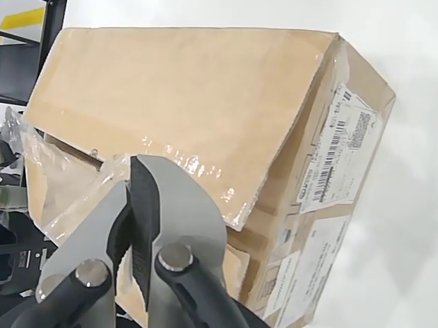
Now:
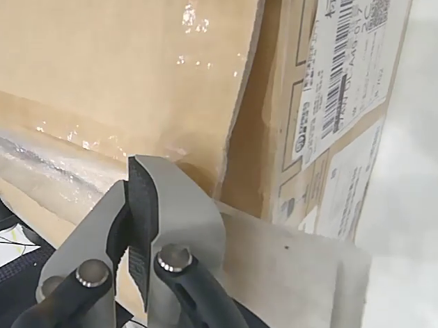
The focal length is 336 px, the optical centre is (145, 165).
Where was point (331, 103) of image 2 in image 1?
[322, 179]
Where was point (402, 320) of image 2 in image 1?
out of view
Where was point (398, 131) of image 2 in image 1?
[358, 231]
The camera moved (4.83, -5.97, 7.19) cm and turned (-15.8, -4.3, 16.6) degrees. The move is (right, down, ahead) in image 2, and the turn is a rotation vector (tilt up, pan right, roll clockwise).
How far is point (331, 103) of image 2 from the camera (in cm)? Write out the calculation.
Same point in image 1: (322, 179)
Lens distortion: too large to triangulate
Depth: about 13.8 cm
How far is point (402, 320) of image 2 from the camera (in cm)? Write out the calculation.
Same point in image 1: out of view, so can't triangulate
Depth: about 25.7 cm
